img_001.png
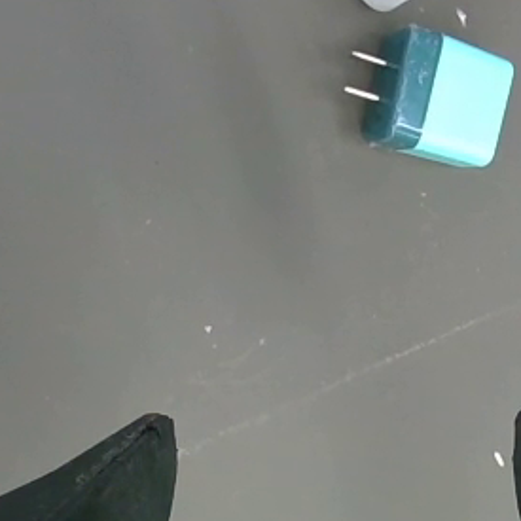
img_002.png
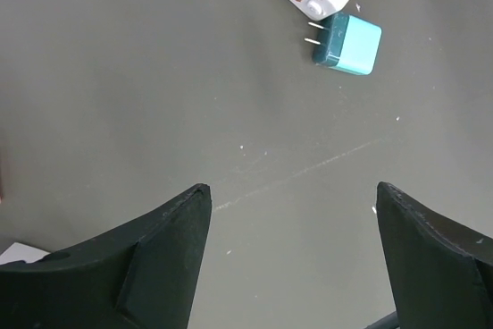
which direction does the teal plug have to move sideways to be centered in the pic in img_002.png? Left.
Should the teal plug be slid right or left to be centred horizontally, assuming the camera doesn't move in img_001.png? Left.
